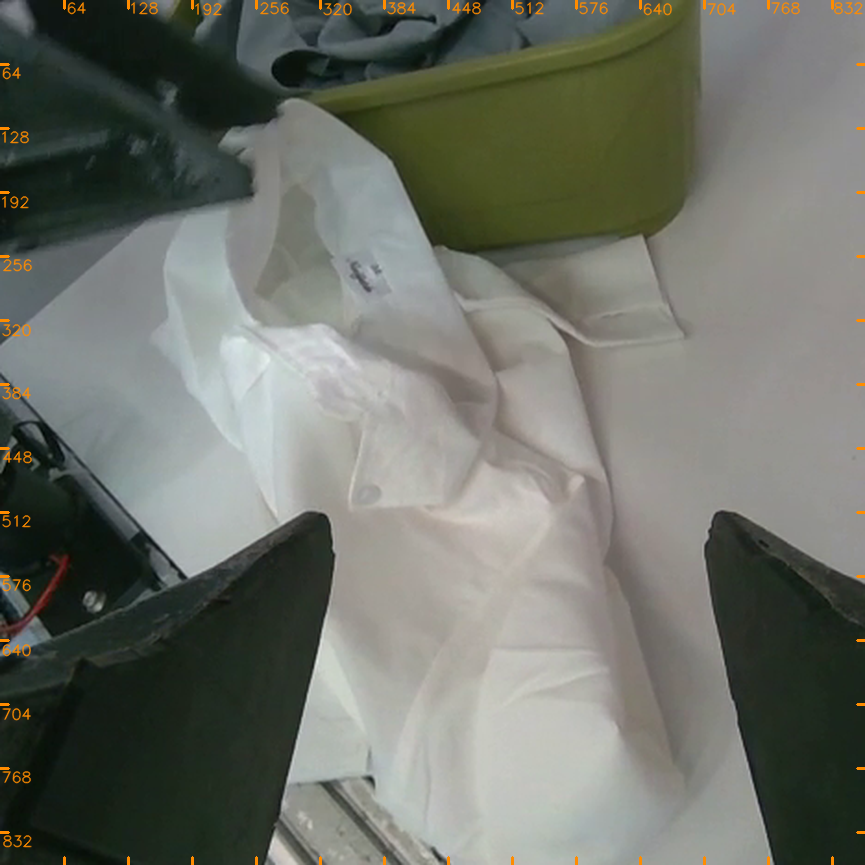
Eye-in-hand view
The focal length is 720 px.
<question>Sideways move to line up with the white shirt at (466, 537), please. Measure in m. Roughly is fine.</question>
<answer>Left: 0.03 m.</answer>
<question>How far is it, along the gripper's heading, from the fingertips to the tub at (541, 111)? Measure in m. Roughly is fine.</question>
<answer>0.32 m.</answer>
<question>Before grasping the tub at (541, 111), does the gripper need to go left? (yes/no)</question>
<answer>No.</answer>
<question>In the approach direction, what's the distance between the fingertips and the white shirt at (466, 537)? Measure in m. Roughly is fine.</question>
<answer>0.13 m.</answer>
